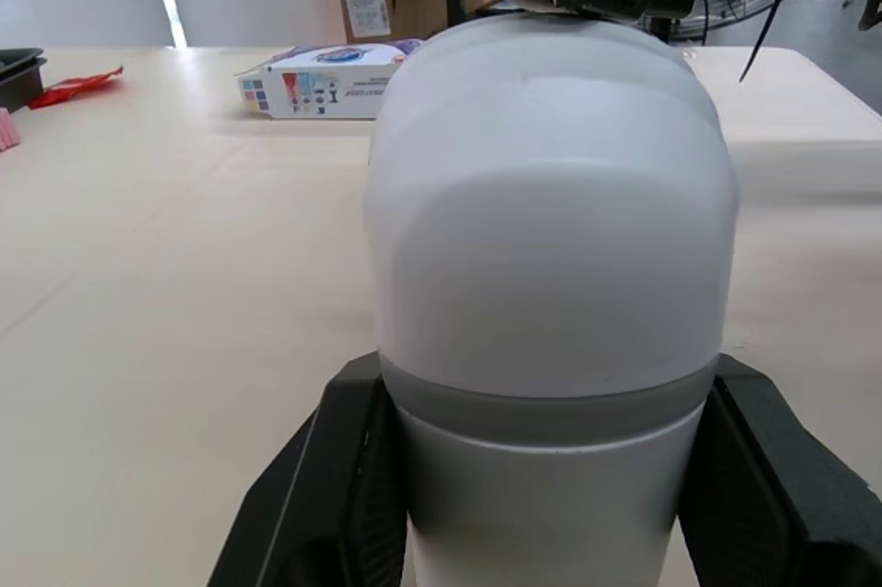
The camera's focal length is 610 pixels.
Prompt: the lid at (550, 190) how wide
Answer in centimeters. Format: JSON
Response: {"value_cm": 4.2}

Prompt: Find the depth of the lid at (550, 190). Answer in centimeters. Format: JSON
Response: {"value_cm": 5.9}

